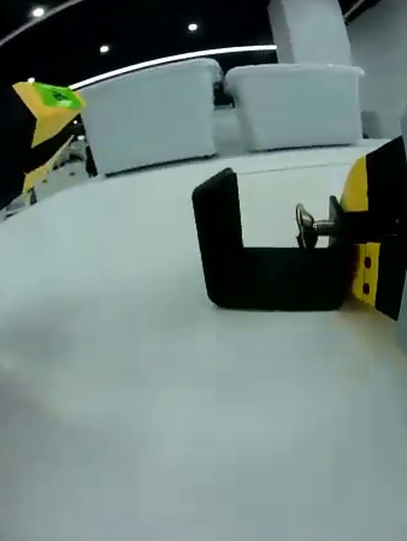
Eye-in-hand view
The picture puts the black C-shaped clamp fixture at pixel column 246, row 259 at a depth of 4.7 in.
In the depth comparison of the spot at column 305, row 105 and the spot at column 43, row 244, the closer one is the spot at column 43, row 244.
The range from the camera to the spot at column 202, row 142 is 24.4 in.
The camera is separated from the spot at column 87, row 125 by 22.7 in.
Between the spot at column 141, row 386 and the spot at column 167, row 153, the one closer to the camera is the spot at column 141, row 386.
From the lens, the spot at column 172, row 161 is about 27.9 in away.
